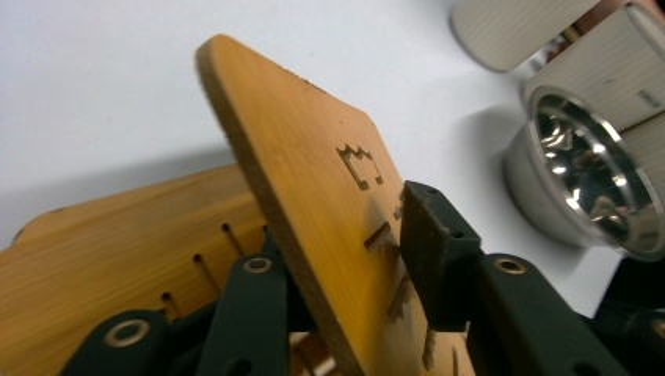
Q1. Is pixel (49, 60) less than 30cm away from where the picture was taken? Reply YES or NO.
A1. YES.

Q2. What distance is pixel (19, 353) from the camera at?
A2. The range from the camera to pixel (19, 353) is 9.7cm.

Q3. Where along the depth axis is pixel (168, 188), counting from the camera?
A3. In camera coordinates, pixel (168, 188) has a depth of 13.6cm.

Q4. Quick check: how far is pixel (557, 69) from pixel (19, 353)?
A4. The distance of pixel (557, 69) from pixel (19, 353) is about 37.9cm.

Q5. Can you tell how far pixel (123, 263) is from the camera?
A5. The camera is separated from pixel (123, 263) by 11.7cm.

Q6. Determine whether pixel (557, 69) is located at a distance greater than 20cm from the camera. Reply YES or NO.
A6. YES.

